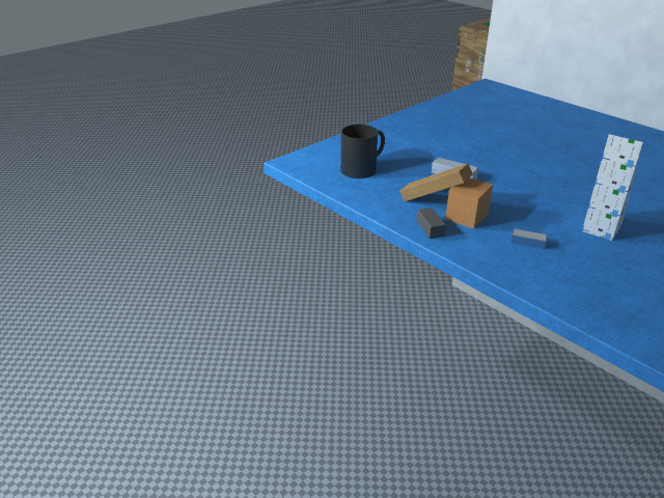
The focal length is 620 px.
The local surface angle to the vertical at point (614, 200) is 0°.
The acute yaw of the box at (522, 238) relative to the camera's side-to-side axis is 20°.
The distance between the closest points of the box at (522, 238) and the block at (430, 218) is 12cm.
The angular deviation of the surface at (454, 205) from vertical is 0°.
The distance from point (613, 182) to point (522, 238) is 19cm.
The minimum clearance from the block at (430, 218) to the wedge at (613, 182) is 27cm.
